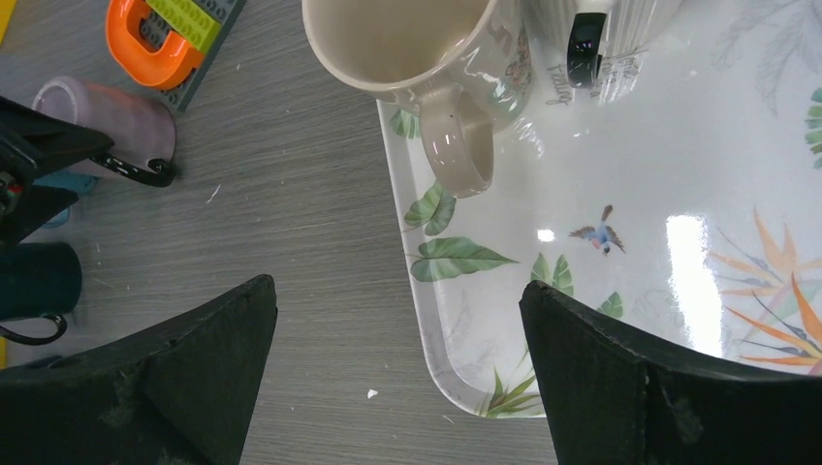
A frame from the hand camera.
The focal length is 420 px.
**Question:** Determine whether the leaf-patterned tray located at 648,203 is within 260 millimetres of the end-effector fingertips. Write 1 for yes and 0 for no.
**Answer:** 1

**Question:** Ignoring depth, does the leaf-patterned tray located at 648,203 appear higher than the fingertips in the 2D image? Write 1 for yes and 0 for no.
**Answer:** 1

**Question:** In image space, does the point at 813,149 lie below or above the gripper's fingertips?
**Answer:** above

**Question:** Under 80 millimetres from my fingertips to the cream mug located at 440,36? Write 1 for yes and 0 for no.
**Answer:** 0

